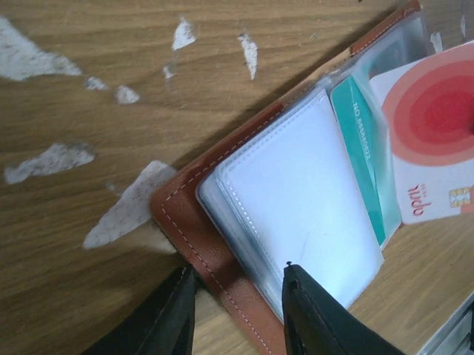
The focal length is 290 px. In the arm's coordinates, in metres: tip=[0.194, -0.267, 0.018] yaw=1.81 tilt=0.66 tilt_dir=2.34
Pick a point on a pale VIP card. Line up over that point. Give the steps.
Pale VIP card: at (425, 96)
Spot straight below the gripper: (226, 276)
Gap right in the image ≈ 0.084 m
Gap up in the image ≈ 0.064 m
Image right, in the arm's axes = (cos(yaw), sin(yaw)) = (cos(1.81), sin(1.81)) = (-0.237, 0.972)
Image up, in the arm's axes = (-sin(yaw), cos(yaw)) = (-0.972, -0.237)
Move = gap right × image right + gap up × image up = 0.084 × (-0.237, 0.972) + 0.064 × (-0.972, -0.237) = (-0.082, 0.066) m
New position = tip + move = (0.194, -0.267) + (-0.082, 0.066) = (0.112, -0.201) m
Distance to move = √((-0.082)² + 0.066²) = 0.105 m
Lined up before the move (within 0.02 m)? 0.105 ≥ 0.02, so no
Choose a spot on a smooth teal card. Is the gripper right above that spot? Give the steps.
Smooth teal card: at (354, 115)
Spot straight below the gripper: (226, 276)
Gap right in the image ≈ 0.058 m
Gap up in the image ≈ 0.057 m
Image right, in the arm's axes = (cos(yaw), sin(yaw)) = (cos(1.81), sin(1.81)) = (-0.237, 0.972)
Image up, in the arm's axes = (-sin(yaw), cos(yaw)) = (-0.972, -0.237)
Move = gap right × image right + gap up × image up = 0.058 × (-0.237, 0.972) + 0.057 × (-0.972, -0.237) = (-0.069, 0.043) m
New position = tip + move = (0.194, -0.267) + (-0.069, 0.043) = (0.125, -0.224) m
Distance to move = √((-0.069)² + 0.043²) = 0.081 m
Lined up (within 0.02 m)? 0.081 ≥ 0.02, so no
